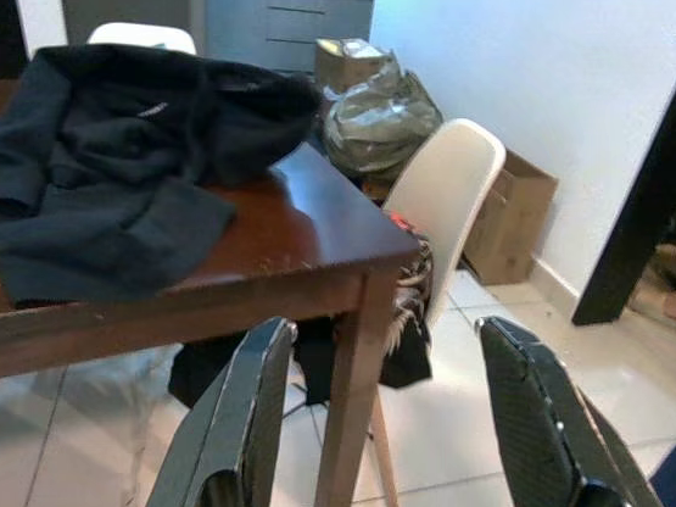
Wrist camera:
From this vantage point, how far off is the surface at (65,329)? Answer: 0.378 m.
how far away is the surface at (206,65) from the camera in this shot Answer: 0.520 m.
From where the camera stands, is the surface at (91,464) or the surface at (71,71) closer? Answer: The surface at (71,71).
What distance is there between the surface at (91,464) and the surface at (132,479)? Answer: 0.091 m.
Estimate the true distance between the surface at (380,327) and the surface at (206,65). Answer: 0.330 m.
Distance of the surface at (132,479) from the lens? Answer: 0.978 m.
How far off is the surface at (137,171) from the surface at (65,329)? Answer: 0.182 m.
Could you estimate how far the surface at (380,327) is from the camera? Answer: 0.527 m.
